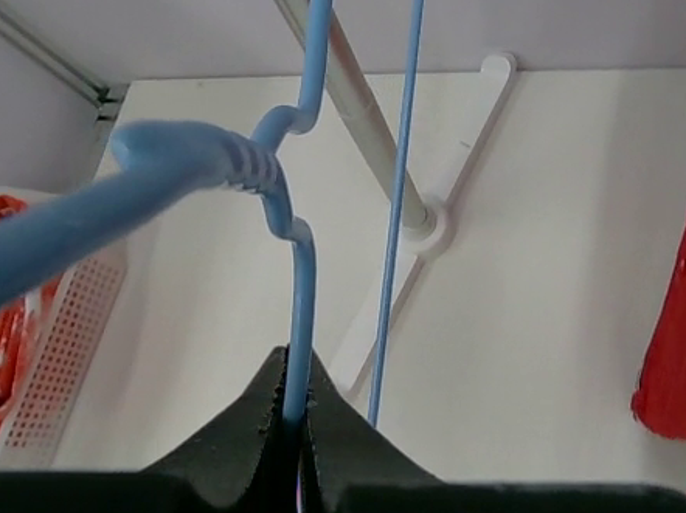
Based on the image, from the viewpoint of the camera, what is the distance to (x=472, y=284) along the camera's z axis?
0.554m

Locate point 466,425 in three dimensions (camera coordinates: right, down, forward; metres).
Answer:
(0.103, 0.142, 0.514)

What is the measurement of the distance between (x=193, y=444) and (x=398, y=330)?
488 mm

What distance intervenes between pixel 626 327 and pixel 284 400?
1.482ft

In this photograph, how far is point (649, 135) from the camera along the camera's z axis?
0.538 meters

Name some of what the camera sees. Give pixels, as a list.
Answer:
- thicker blue hook [121,180]
- hanger [303,282]

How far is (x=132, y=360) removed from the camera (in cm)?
68.2

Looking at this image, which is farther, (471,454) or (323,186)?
(323,186)

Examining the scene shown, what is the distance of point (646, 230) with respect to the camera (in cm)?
51.2

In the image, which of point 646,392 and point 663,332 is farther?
point 646,392

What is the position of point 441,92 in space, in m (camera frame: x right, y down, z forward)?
(0.101, -0.169, 0.637)

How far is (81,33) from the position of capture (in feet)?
2.520

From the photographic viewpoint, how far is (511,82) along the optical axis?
0.601 metres

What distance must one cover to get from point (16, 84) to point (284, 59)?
395mm

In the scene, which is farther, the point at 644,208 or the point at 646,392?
the point at 644,208

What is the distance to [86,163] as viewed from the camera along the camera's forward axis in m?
0.898

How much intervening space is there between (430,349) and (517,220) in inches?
5.51

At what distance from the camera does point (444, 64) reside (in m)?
0.634
